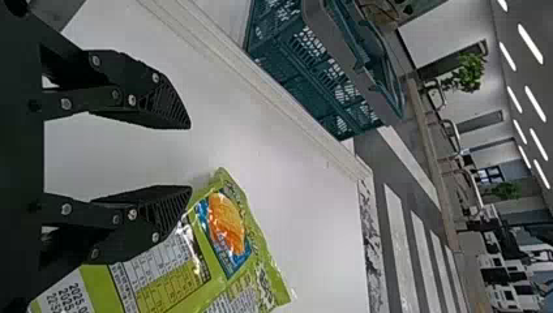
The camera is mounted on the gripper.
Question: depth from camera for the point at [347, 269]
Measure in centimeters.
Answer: Roughly 51.7 cm from the viewpoint.

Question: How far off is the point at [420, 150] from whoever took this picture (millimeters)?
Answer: Estimated at 6268 mm.

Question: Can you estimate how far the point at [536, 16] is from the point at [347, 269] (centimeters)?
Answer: About 776.5 cm apart.

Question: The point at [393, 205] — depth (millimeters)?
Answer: About 3393 mm from the camera.

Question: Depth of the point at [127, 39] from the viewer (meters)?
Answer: I'd estimate 0.300 m.

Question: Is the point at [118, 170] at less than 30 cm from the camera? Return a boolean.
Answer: True

